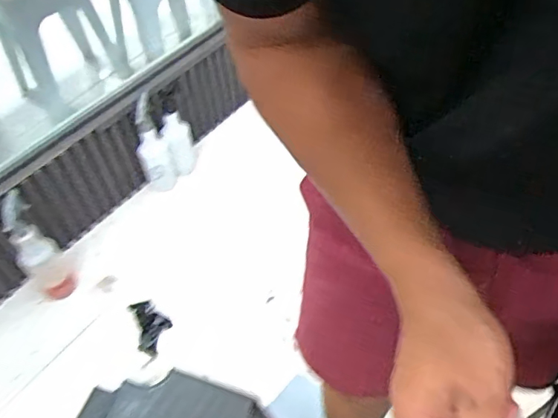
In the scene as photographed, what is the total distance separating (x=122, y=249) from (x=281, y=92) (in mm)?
1217

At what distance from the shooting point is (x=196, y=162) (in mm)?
1621

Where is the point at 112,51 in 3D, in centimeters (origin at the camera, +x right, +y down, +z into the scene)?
(-56.1, -53.1, 166.7)

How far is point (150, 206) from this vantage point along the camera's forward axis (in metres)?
1.54

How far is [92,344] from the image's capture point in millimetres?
1306

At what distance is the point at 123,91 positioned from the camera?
135.2 centimetres

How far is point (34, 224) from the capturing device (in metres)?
1.18

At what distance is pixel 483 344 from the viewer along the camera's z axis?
0.27 metres

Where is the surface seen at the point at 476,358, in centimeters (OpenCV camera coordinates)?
(10.4, 7.9, 26.1)

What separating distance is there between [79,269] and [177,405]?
735 mm

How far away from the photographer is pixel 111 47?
1.66m

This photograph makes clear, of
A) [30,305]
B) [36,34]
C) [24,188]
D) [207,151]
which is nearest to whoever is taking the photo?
[24,188]

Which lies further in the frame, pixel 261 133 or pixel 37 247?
pixel 261 133

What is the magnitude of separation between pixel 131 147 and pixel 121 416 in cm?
86.0

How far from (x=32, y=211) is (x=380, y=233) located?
3.488 ft

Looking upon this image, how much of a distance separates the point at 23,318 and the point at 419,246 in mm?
1269

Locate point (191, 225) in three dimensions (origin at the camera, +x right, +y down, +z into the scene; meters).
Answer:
(-0.289, 0.054, 1.634)

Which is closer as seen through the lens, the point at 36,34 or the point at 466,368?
the point at 466,368

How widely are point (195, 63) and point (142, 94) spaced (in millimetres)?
214

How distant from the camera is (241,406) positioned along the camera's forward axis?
72.6cm

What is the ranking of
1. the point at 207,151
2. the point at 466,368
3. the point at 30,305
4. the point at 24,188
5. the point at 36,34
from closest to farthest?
the point at 466,368 → the point at 24,188 → the point at 30,305 → the point at 36,34 → the point at 207,151

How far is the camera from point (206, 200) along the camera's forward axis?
1.69 metres

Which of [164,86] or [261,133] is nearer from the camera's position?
[164,86]
